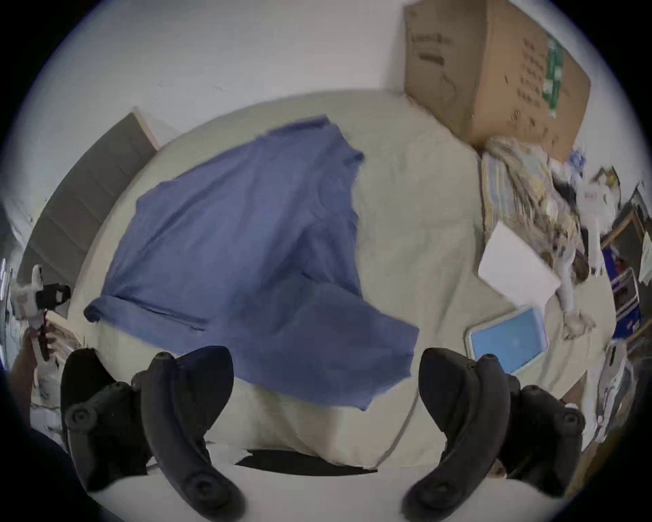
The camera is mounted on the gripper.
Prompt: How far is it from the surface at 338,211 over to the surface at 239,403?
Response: About 28.0 centimeters

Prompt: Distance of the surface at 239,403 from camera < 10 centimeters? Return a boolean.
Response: False

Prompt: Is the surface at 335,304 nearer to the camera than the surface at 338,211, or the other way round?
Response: The surface at 335,304

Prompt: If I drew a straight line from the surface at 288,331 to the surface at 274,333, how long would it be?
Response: About 1.6 centimeters

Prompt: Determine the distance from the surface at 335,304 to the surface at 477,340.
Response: About 17.5 centimeters

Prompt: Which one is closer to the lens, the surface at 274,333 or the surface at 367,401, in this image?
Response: The surface at 367,401

